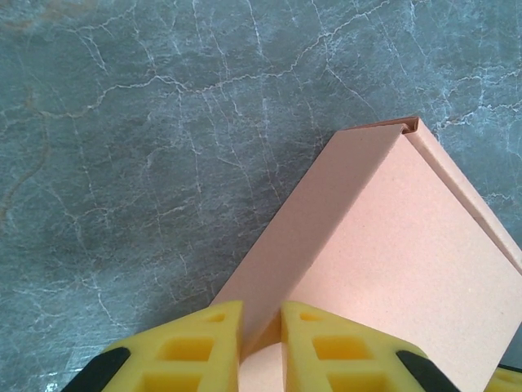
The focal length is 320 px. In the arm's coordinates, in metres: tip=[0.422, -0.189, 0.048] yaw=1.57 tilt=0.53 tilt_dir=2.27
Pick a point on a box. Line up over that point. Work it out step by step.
Box: at (391, 245)
Spot straight below the gripper: (261, 315)
Offset right in the image ≈ 0.044 m
Offset up in the image ≈ 0.017 m
Image right, in the arm's axes = (cos(yaw), sin(yaw)) = (cos(1.57), sin(1.57)) = (0.001, 1.000)
Image up, in the arm's axes = (-sin(yaw), cos(yaw)) = (-1.000, 0.001)
Move = offset right × image right + offset up × image up = 0.044 × (0.001, 1.000) + 0.017 × (-1.000, 0.001) = (-0.017, 0.044) m
Target = tip + move = (0.422, -0.189) + (-0.017, 0.044) = (0.405, -0.145) m
Distance to move = √((-0.017)² + 0.044²) = 0.047 m
Lined up already (within 0.02 m)? 0.047 ≥ 0.02, so no
